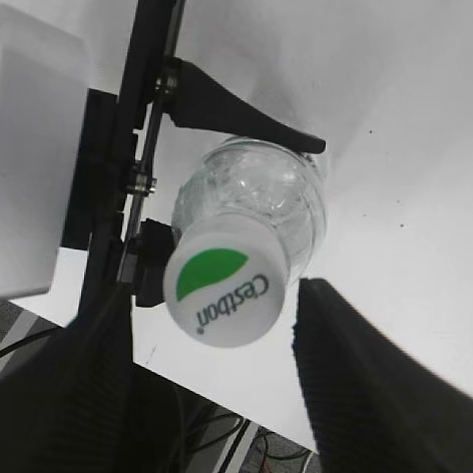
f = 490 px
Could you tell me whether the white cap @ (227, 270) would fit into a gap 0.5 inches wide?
no

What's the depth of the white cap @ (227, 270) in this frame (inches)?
4.7

